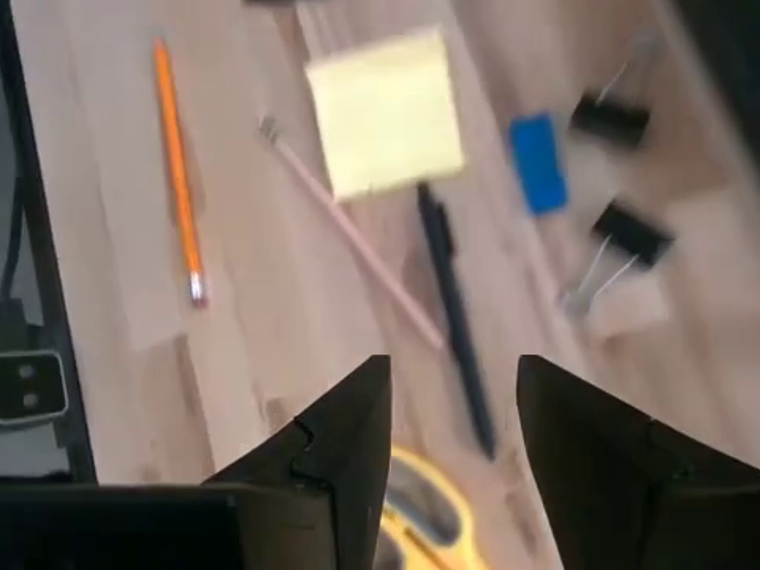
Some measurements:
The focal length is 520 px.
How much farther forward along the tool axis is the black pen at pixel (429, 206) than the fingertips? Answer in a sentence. The black pen is 6.7 inches ahead.
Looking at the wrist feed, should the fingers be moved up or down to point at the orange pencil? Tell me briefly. Needs to go up.
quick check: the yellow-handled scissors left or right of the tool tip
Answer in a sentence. That's left.
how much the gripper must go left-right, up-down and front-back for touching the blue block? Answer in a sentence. Shift 1.9 inches right, 1.6 inches up and 6.7 inches forward.
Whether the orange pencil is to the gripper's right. No
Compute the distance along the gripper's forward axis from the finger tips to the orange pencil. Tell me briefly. 10.5 inches from the fingertips.
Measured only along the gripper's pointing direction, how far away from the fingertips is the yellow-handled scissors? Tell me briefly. Roughly 4.2 inches.
